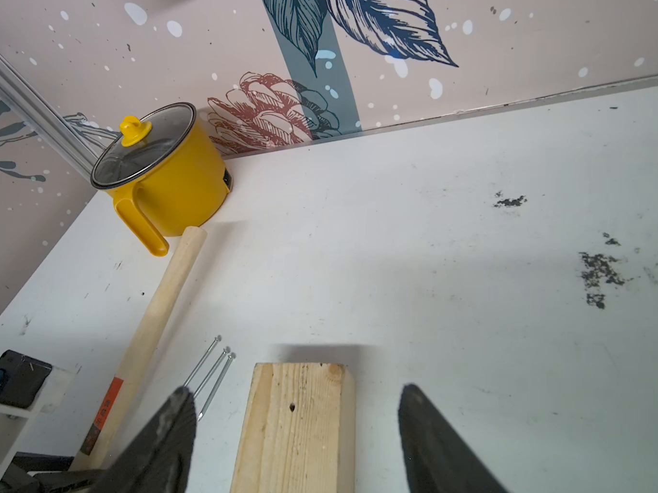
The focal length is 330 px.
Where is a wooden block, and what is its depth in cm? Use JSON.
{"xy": [297, 436], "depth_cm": 23.2}
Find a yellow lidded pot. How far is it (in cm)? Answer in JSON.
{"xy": [165, 177], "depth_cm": 42.5}
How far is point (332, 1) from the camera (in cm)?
41.2
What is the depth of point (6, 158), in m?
0.641
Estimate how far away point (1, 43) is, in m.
0.590
